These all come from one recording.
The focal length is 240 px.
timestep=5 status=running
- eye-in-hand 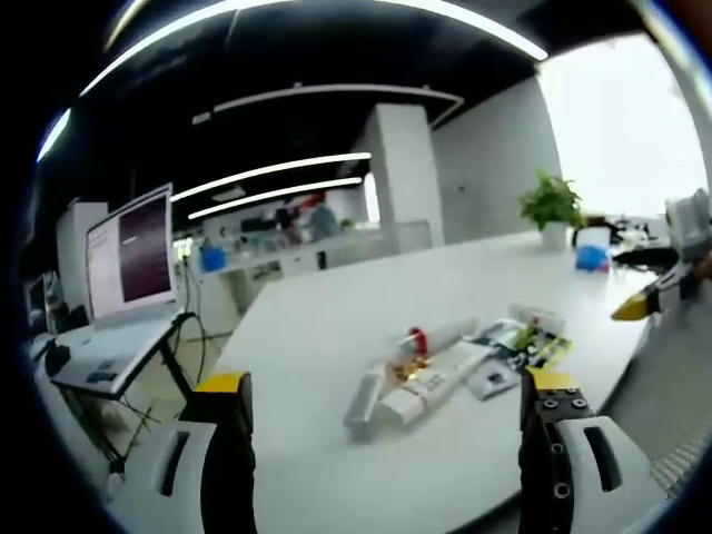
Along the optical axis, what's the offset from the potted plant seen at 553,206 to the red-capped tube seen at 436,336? -43.4 cm
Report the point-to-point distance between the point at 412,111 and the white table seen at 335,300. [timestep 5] 288.5 cm
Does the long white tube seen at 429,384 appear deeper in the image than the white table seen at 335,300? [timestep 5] no
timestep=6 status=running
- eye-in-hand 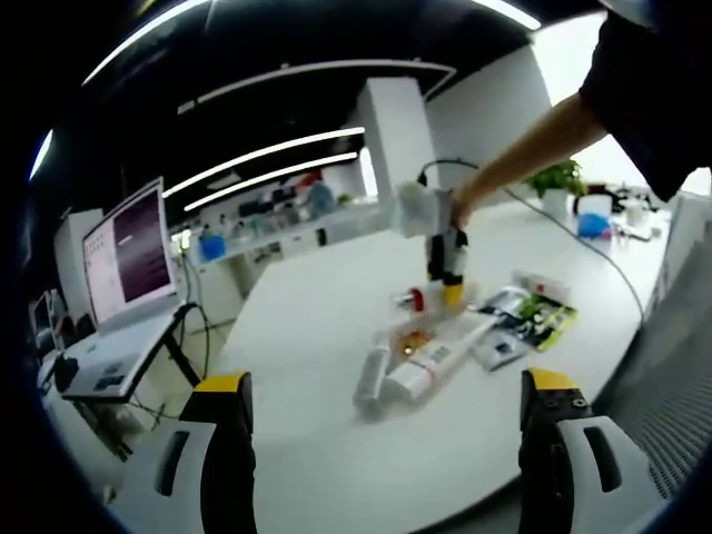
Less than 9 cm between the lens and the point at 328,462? no
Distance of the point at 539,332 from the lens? 26.6 cm
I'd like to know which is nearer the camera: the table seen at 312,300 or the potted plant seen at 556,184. the table
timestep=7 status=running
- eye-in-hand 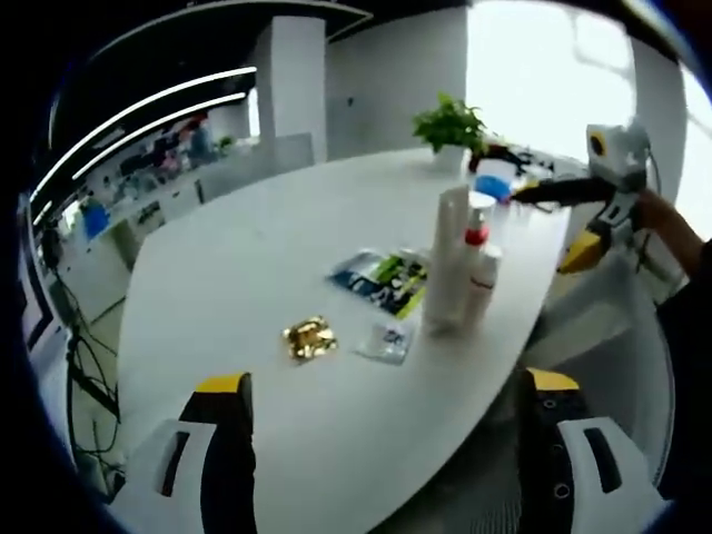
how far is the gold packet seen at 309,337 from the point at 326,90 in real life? 363.6 cm
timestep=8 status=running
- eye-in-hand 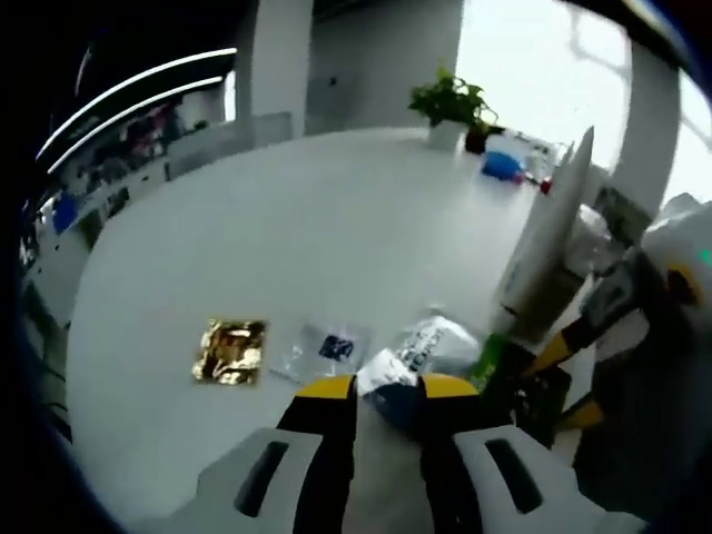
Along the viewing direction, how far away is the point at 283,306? 20.4 cm
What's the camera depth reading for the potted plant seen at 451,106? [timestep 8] 72.9 cm
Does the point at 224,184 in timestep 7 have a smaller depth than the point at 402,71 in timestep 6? yes
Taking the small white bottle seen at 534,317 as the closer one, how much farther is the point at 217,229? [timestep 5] 409.0 cm
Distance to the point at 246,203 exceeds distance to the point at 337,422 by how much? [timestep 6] 437.3 cm
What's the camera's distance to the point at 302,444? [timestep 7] 18.3 cm
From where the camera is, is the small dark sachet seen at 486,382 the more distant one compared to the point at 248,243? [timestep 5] no
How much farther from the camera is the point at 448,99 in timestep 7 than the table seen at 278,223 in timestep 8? 53.0 cm
